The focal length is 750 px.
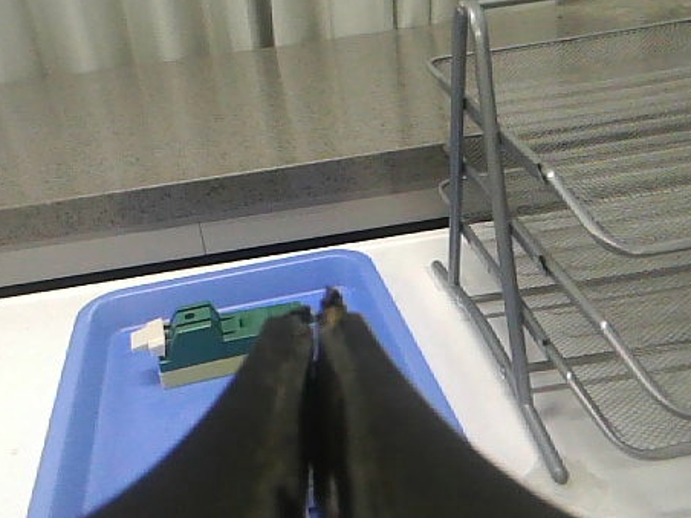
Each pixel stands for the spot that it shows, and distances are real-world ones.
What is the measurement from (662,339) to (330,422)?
20.42 inches

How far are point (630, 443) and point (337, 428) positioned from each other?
37.7cm

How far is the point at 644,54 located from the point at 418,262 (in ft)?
0.926

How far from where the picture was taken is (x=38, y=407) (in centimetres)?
58.8

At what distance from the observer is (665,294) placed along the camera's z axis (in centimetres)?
60.8

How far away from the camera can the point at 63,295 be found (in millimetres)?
742

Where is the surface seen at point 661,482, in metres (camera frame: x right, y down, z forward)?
(0.184, 0.129, 0.465)

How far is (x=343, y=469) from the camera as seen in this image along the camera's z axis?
84mm

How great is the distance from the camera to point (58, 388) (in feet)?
1.822

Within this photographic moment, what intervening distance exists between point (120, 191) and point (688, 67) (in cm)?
53.4

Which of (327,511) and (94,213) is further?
(94,213)

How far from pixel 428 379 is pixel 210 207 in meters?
0.323

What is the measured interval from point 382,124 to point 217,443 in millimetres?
761

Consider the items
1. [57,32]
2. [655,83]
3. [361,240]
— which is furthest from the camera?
[57,32]

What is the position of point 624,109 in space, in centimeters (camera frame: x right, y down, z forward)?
(21.6, -11.7, 58.7)

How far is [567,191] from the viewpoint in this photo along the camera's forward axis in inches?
15.57

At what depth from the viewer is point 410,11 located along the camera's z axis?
4.185 feet

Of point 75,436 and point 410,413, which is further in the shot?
point 75,436

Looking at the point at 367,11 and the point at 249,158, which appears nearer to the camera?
the point at 249,158

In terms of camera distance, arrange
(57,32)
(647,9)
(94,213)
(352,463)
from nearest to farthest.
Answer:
1. (352,463)
2. (94,213)
3. (647,9)
4. (57,32)

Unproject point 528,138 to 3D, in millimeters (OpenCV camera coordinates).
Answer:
(136, -90, 559)

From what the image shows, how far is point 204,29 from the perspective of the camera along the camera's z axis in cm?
127.7

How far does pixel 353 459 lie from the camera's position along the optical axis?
0.265 feet
